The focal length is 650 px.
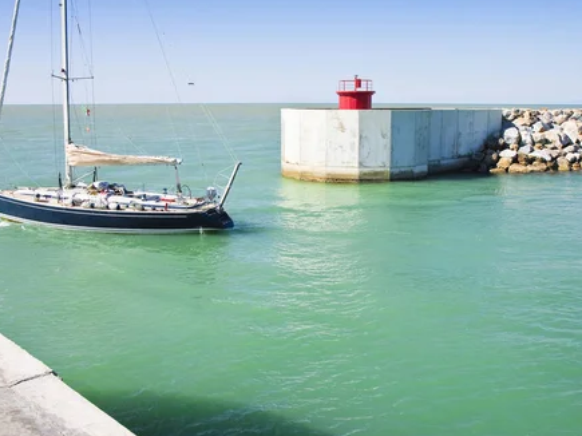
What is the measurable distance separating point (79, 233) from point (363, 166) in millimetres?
16632

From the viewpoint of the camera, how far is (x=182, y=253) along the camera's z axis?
20.9 meters

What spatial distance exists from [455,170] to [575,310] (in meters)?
25.8

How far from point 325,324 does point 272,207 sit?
15236mm

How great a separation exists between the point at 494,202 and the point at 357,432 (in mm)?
21618

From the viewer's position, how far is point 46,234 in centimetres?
2351

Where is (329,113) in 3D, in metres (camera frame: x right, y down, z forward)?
(2.07, -5.61, 34.38)

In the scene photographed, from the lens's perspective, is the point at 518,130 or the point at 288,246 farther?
the point at 518,130

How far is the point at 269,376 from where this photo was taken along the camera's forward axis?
450 inches

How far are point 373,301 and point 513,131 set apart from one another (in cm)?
2981

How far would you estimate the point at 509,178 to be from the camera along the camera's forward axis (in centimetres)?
3740

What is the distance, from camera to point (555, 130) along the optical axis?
140 ft

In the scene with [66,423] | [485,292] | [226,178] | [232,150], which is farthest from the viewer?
[232,150]

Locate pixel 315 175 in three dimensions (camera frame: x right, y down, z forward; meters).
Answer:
(1.34, -2.35, 35.93)

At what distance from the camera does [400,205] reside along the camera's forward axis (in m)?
28.8

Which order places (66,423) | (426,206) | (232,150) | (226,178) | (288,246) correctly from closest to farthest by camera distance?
(66,423)
(288,246)
(426,206)
(226,178)
(232,150)

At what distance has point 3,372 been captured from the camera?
4719 millimetres

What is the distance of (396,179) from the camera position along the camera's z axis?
117 ft

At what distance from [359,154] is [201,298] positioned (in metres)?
20.4

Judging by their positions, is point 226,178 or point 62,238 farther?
point 226,178

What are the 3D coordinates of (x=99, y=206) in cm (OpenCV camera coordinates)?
(-673, -40, 2275)

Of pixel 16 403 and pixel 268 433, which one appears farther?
pixel 268 433

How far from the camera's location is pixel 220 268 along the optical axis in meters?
19.1
